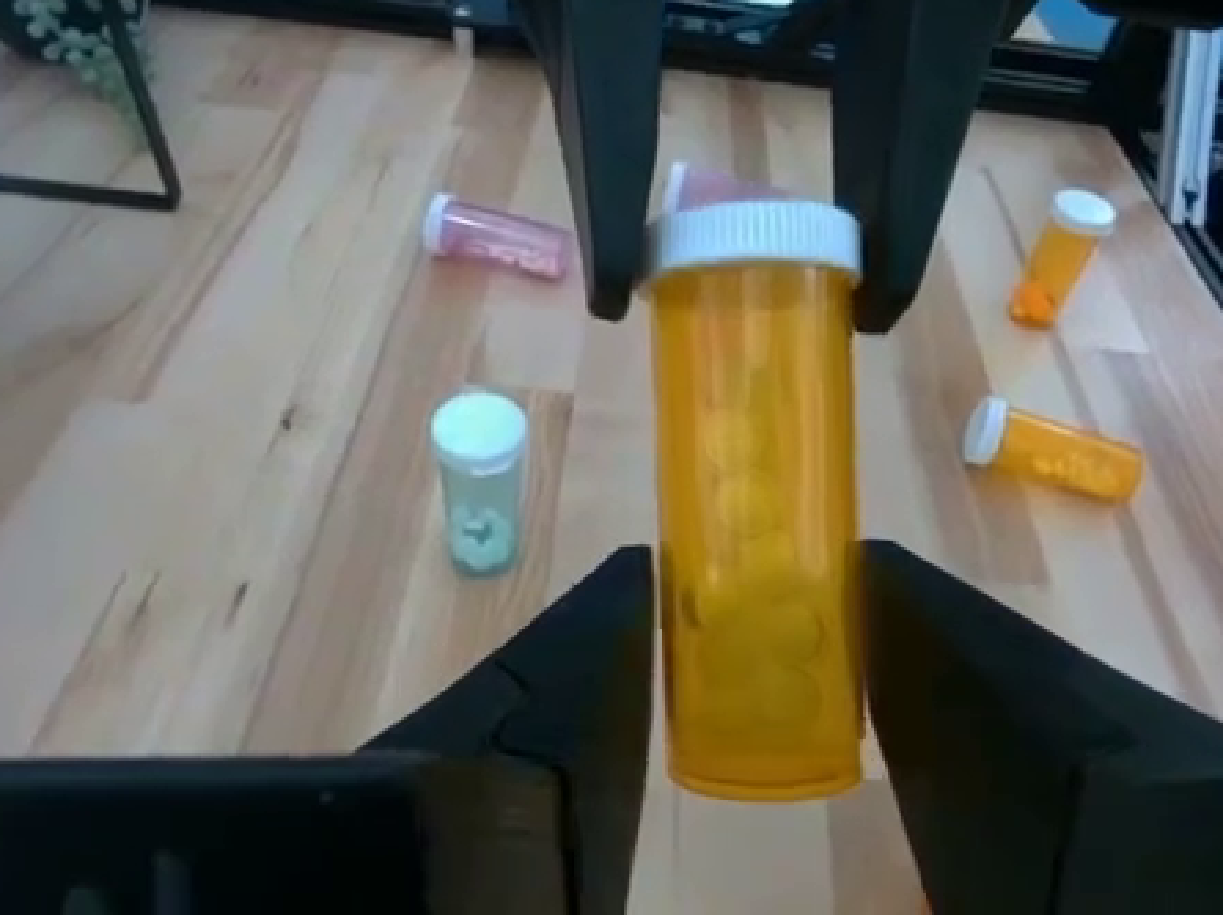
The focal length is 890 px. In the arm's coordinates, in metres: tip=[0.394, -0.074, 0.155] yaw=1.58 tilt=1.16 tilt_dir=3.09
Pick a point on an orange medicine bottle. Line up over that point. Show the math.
Orange medicine bottle: at (751, 284)
Spot straight below the gripper: (753, 584)
Offset right in the picture ≈ -0.007 m
Offset up in the picture ≈ 0.011 m
Picture right, in the arm's axes = (cos(yaw), sin(yaw)) = (cos(1.58), sin(1.58)) = (-0.009, 1.000)
Picture up, in the arm's axes = (-sin(yaw), cos(yaw)) = (-1.000, -0.009)
Move = offset right * picture right + offset up * picture up = -0.007 * (-0.009, 1.000) + 0.011 * (-1.000, -0.009) = (-0.011, -0.007) m
Goal = tip + move = (0.394, -0.074) + (-0.011, -0.007) = (0.383, -0.081) m
Length of the move = sqrt((-0.011)^2 + (-0.007)^2) = 0.013 m
Lined up to begin with (within 0.02 m)? 0.013 < 0.02, so yes
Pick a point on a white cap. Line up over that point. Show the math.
White cap: at (476, 421)
Spot straight below the gripper: (753, 584)
Offset right in the picture ≈ -0.054 m
Offset up in the picture ≈ 0.120 m
Picture right, in the arm's axes = (cos(yaw), sin(yaw)) = (cos(1.58), sin(1.58)) = (-0.009, 1.000)
Picture up, in the arm's axes = (-sin(yaw), cos(yaw)) = (-1.000, -0.009)
Move = offset right * picture right + offset up * picture up = -0.054 * (-0.009, 1.000) + 0.120 * (-1.000, -0.009) = (-0.120, -0.055) m
Goal = tip + move = (0.394, -0.074) + (-0.120, -0.055) = (0.274, -0.129) m
Length of the move = sqrt((-0.120)^2 + (-0.055)^2) = 0.132 m
Lined up to begin with (within 0.02 m)? 0.132 >= 0.02, so no
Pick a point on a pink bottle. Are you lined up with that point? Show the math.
Pink bottle: at (471, 232)
Spot straight below the gripper: (753, 584)
Offset right in the picture ≈ -0.080 m
Offset up in the picture ≈ 0.275 m
Picture right, in the arm's axes = (cos(yaw), sin(yaw)) = (cos(1.58), sin(1.58)) = (-0.009, 1.000)
Picture up, in the arm's axes = (-sin(yaw), cos(yaw)) = (-1.000, -0.009)
Move = offset right * picture right + offset up * picture up = -0.080 * (-0.009, 1.000) + 0.275 * (-1.000, -0.009) = (-0.274, -0.082) m
Goal = tip + move = (0.394, -0.074) + (-0.274, -0.082) = (0.120, -0.156) m
Length of the move = sqrt((-0.274)^2 + (-0.082)^2) = 0.286 m
Lined up (within 0.02 m)? 0.286 >= 0.02, so no
